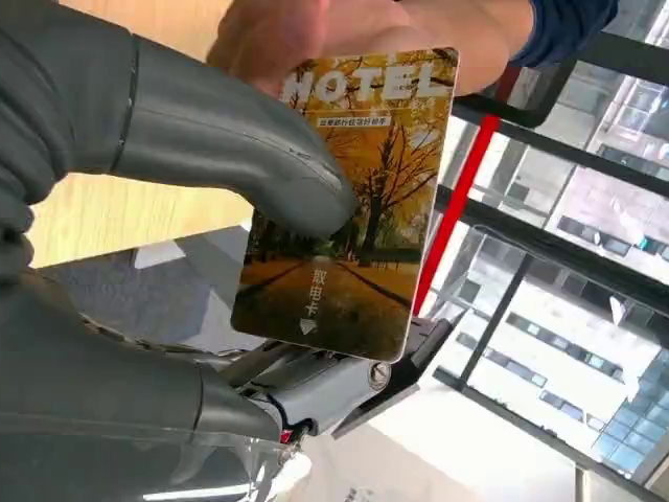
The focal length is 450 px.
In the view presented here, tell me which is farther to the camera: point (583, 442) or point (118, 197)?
point (583, 442)

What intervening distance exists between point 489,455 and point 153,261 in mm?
2745

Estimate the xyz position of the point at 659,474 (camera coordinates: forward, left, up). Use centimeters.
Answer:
(333.5, -246.8, -169.9)

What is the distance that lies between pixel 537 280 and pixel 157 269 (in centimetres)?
302.4

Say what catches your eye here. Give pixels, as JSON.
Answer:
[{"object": "card", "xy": [371, 282]}]

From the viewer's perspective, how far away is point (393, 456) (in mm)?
3010

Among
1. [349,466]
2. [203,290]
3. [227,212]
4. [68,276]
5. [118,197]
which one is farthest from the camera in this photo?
[349,466]

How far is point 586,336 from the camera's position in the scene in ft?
11.554

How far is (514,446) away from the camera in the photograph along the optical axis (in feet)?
10.966

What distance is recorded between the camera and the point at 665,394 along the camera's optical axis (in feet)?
10.914

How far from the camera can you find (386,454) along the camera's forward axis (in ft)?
9.961

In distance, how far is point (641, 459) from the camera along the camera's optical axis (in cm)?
341.1

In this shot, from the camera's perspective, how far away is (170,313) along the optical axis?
181.2cm

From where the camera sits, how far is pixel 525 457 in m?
3.237

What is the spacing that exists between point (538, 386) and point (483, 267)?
1090 mm

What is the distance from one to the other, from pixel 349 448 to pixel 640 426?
7.481 feet

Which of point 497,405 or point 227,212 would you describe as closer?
point 227,212

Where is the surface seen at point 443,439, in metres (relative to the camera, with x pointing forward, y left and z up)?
(3.173, -0.776, -1.340)
